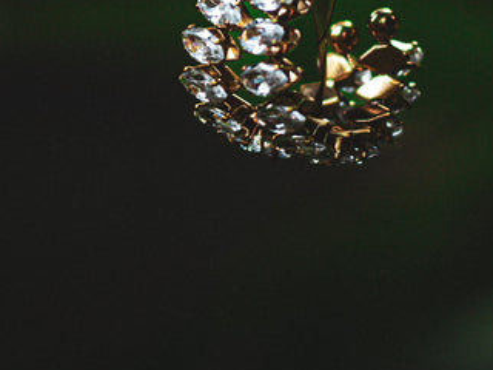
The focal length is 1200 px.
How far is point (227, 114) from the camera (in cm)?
10.6
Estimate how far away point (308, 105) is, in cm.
10.2
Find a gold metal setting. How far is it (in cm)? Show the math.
Pixel: (275, 79)
Opposite edges: (197, 2), (398, 134)
Span in the image = √((398 - 197)² + (134 - 2)²) = 240 px
Real span ≈ 2.0 cm
Depth = focal length · real span / span in the image = 1200 · 2.0 / 240 = 10.0 cm
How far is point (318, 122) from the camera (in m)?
0.103
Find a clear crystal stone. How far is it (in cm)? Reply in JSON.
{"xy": [281, 117], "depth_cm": 10.1}
